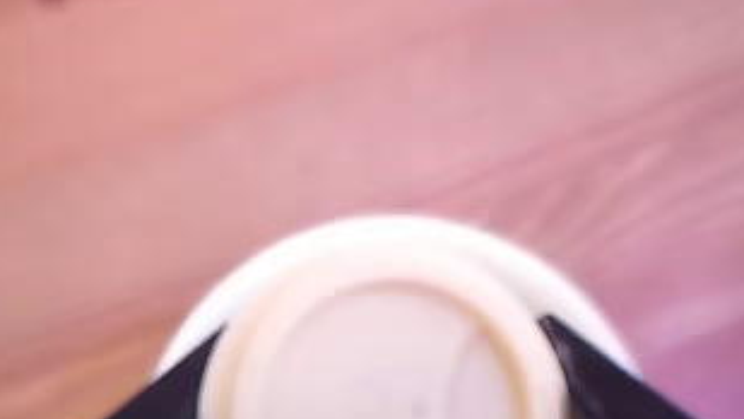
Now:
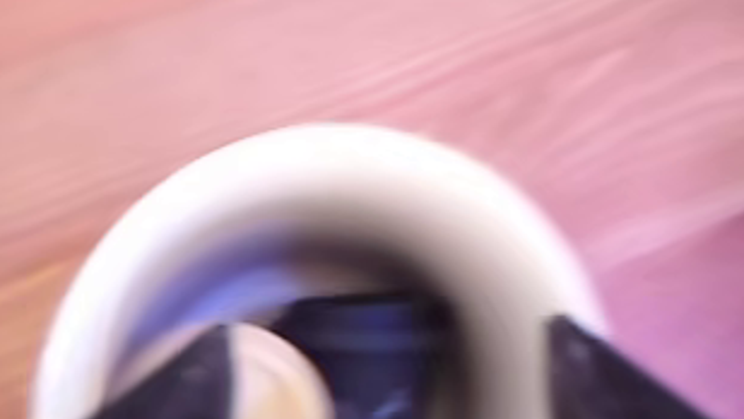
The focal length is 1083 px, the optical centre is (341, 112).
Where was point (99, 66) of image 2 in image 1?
[177, 159]
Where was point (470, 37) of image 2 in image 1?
[520, 130]
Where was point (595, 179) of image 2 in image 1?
[644, 263]
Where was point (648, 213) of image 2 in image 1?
[697, 296]
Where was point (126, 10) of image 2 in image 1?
[201, 108]
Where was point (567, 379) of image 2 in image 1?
on the gripper
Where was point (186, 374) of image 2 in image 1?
on the gripper
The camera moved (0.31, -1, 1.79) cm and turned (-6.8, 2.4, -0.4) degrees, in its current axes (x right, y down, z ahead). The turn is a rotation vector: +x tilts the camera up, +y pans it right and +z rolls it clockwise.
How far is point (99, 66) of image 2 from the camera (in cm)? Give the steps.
Same point in image 1: (177, 159)
Lens distortion: small
With the camera's turn undone = (177, 159) rotated by (6.8, -2.4, 0.4) degrees = (130, 29)
Shift in y = 29 - 66 = -37 px
Pixels from centre = 29 - 112 = -83 px
Depth = (focal length * move down - pixels from centre * move ahead) / shift = (1083 * (-1) - (-83) * 1.79) / (-37) = (-1083 - (-148.57)) / (-37) = -934.43 / (-37) = 25.3 cm
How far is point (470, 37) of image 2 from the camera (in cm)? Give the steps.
Same point in image 1: (520, 130)
Lens distortion: small
With the camera's turn undone = (520, 130) rotated by (6.8, -2.4, 0.4) degrees = (475, 2)
Shift in y = 2 - 37 = -35 px
Pixels from centre = 2 - 112 = -110 px
Depth = (focal length * move down - pixels from centre * move ahead) / shift = (1083 * (-1) - (-110) * 1.79) / (-35) = (-1083 - (-196.9)) / (-35) = -886.1 / (-35) = 25.3 cm
